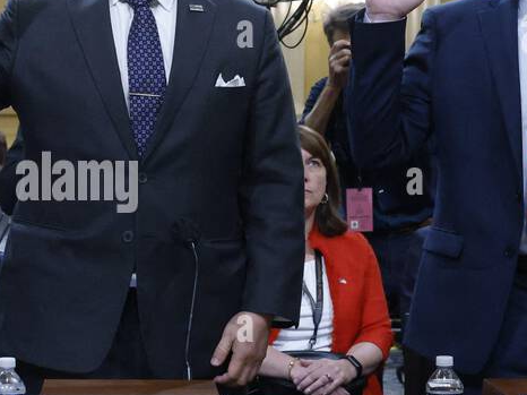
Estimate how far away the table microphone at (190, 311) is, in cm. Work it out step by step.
Edge pixels: (189, 229), (190, 379)
True span across the line of sight ≈ 22.7 cm
Span in pixels = √((190 − 189)² + (379 − 229)²) = 150 px
Focal length ≈ 1580 px
Distance from the camera = focal length × true span / span in pixels = 1580 × 22.7 / 150 = 239.1 cm
